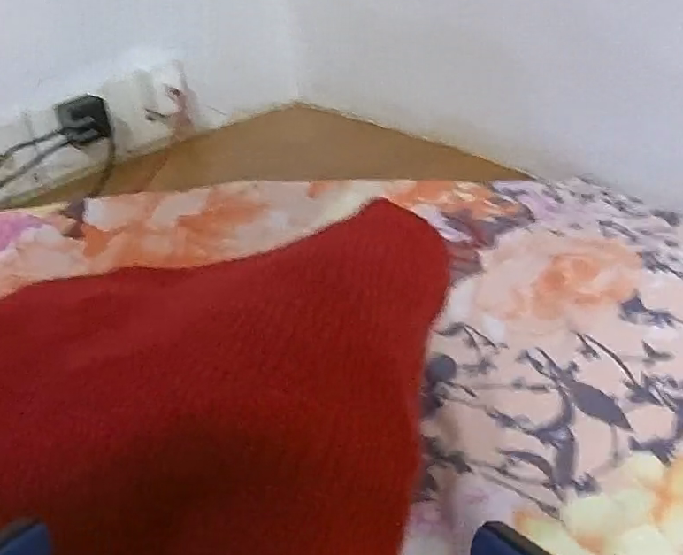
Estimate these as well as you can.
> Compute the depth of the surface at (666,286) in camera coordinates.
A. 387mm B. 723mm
A
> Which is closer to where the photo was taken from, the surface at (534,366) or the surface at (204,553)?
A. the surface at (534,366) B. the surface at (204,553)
B
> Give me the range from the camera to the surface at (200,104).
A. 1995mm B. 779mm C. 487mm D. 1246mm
B
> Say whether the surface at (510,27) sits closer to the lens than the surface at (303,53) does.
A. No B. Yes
B
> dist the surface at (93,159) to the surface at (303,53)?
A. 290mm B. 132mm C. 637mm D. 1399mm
A
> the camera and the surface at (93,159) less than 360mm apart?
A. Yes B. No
B
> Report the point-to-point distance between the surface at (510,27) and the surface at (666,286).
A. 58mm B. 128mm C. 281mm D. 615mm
C
